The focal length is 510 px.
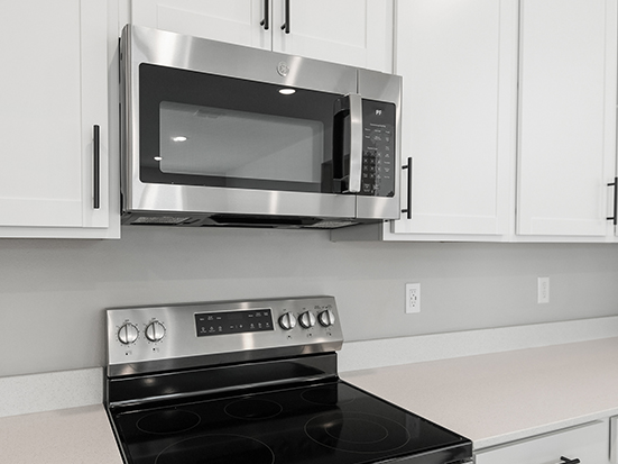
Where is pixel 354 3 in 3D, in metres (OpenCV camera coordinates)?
(0.12, -0.62, 1.42)

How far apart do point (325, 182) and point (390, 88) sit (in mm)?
331

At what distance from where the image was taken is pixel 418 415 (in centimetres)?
133

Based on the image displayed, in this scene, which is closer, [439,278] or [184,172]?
[184,172]

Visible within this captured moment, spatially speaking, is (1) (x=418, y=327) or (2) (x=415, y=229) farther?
(1) (x=418, y=327)

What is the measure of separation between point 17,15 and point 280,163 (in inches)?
25.6

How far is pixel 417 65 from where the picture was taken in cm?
153

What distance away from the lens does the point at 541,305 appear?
2264 mm

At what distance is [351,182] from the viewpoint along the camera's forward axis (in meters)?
1.30

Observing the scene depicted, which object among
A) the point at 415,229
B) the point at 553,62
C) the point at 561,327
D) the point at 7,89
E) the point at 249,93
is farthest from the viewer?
the point at 561,327

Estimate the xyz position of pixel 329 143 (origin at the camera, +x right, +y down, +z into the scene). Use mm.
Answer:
(49, -229, 1341)

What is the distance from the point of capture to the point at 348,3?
55.3 inches

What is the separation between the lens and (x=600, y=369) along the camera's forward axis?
1861 mm

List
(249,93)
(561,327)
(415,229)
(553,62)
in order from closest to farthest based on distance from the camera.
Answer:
1. (249,93)
2. (415,229)
3. (553,62)
4. (561,327)

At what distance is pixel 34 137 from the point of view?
1.02 meters

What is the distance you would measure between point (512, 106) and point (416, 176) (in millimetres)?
478

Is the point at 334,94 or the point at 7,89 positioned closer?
the point at 7,89

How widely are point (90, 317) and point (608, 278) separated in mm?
2291

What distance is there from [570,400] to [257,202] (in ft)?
3.41

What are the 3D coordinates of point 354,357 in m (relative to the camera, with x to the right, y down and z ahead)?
(0.15, 0.42, 1.73)

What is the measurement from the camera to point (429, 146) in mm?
1555

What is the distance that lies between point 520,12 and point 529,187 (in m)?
0.57

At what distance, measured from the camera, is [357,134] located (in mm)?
1304
